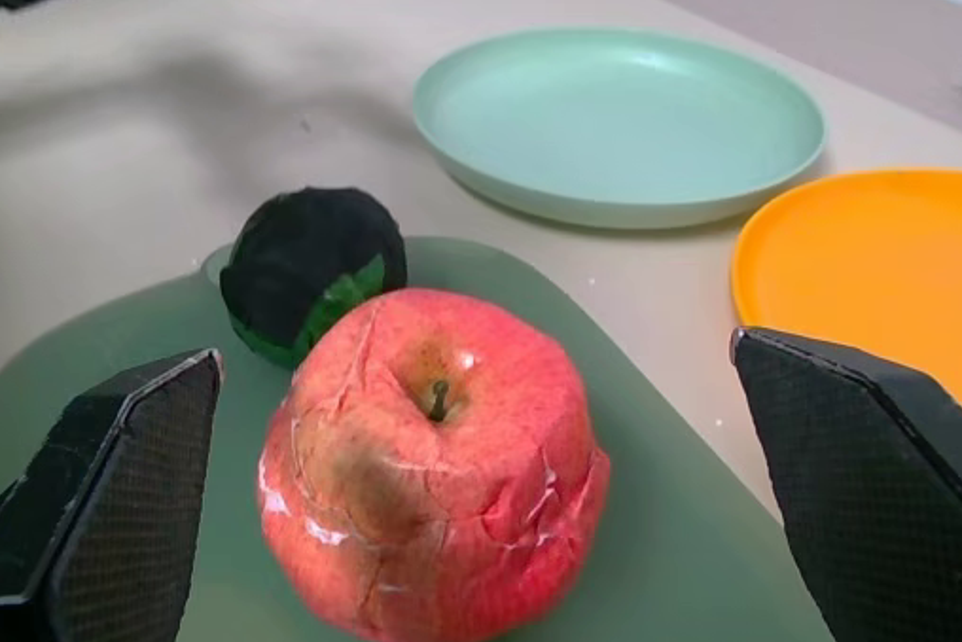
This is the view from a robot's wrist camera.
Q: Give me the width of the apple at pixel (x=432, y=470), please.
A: 7.5 cm.
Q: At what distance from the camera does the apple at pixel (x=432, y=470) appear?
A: 14.2 cm.
